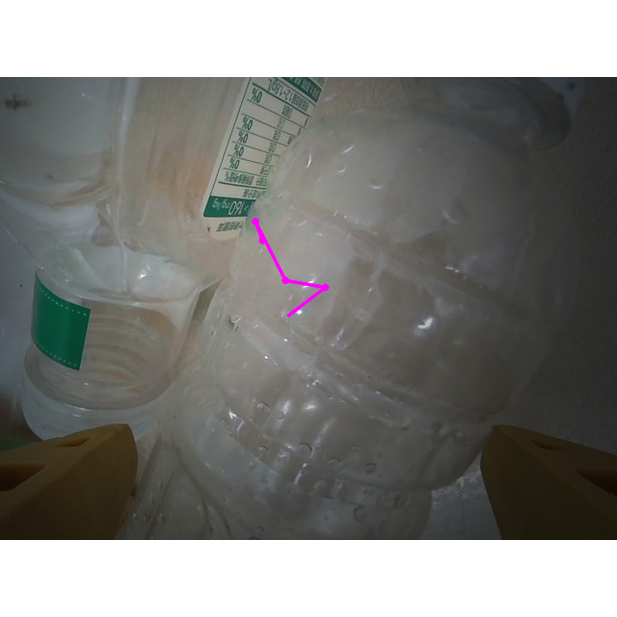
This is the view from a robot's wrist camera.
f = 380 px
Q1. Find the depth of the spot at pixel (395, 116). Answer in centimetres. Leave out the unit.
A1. 10.5

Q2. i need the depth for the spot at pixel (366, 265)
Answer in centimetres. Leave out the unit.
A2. 9.7

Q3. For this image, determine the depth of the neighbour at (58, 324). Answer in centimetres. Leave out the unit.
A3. 9.1

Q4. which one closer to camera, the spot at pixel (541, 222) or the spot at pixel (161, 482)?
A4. spot at pixel (541, 222)

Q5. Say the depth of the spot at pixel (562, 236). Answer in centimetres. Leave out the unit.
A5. 9.9

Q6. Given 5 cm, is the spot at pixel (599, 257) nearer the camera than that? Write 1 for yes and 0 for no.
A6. 0

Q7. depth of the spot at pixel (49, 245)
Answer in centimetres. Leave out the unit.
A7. 8.2

